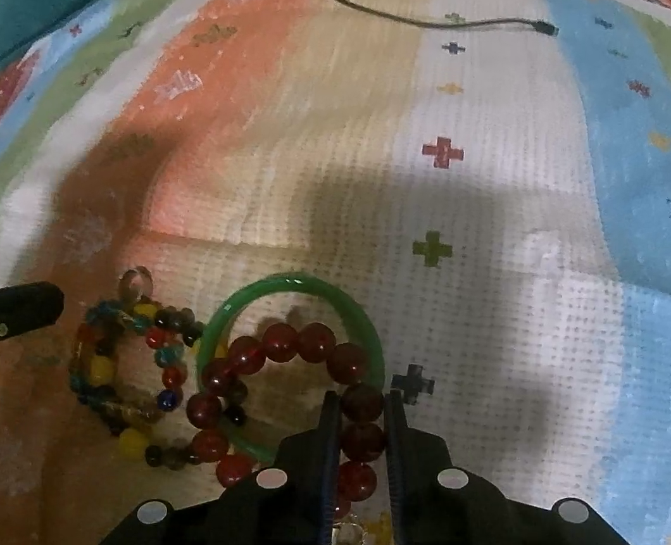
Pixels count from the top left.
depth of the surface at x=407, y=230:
16.5 centimeters
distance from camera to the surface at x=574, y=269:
14.2 centimeters
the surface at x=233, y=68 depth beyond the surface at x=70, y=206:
3.8 centimeters
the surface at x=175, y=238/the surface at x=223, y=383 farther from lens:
the surface at x=175, y=238
